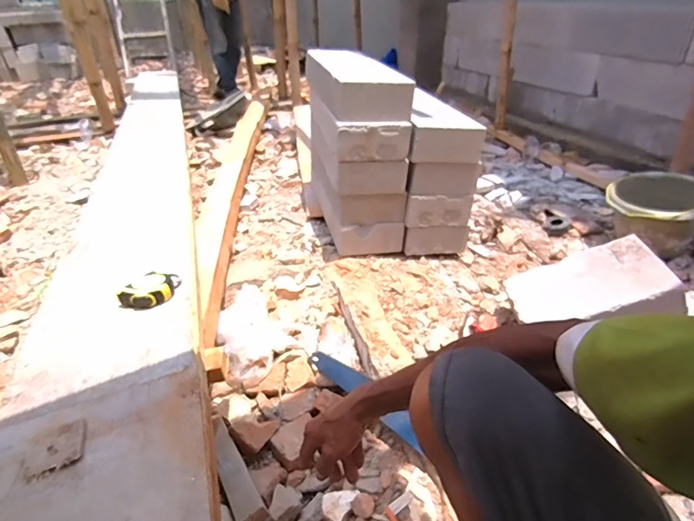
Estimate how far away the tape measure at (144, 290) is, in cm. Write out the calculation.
Opposite edges: (120, 304), (179, 277)
Actual span ≈ 14.0 cm
Span in the image = sqrt((179 - 120)^2 + (304 - 277)^2) = 65 px
Focal length ≈ 430 px
Distance = focal length * actual span / span in the image = 430 * 14.0 / 65 = 92.6 cm
